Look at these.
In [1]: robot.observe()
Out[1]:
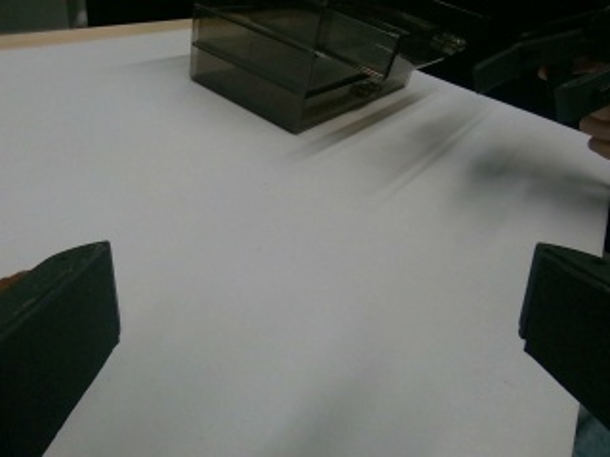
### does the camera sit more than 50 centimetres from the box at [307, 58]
No.

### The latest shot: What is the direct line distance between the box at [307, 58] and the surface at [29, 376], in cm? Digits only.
30.4

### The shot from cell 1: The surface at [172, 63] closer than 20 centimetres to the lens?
No.

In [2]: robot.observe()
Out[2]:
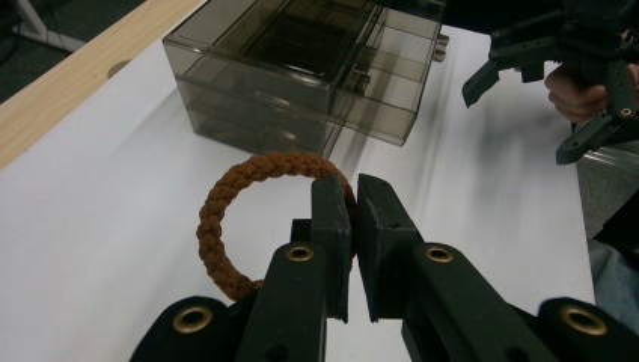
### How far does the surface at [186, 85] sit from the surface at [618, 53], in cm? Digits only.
33.2

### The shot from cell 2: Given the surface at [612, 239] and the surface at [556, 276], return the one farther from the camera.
surface at [612, 239]

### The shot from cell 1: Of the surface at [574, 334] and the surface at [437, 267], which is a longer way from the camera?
surface at [437, 267]

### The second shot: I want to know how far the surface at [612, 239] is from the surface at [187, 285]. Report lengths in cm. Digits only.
59.6

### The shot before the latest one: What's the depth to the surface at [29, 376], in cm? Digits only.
6.0

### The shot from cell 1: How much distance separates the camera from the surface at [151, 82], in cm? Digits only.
37.7

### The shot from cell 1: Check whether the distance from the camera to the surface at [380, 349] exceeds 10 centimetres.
Yes.

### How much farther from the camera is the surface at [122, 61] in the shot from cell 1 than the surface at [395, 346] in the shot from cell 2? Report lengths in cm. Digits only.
16.6

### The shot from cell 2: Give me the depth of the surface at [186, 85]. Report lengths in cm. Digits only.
26.9

